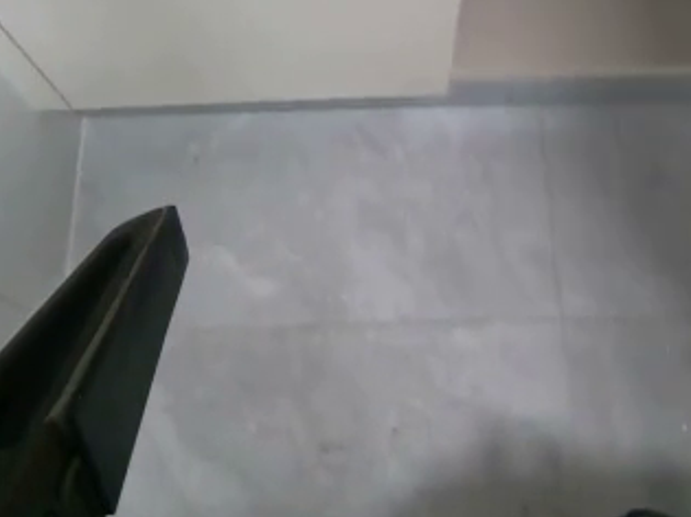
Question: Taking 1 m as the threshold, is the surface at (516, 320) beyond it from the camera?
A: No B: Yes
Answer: A

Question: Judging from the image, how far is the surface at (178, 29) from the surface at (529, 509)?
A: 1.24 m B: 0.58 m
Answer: B

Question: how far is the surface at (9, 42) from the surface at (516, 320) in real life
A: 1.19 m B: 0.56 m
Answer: B

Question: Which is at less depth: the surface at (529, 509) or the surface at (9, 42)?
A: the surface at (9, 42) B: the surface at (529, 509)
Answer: A

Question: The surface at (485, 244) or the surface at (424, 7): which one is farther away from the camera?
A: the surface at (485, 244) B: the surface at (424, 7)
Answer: A

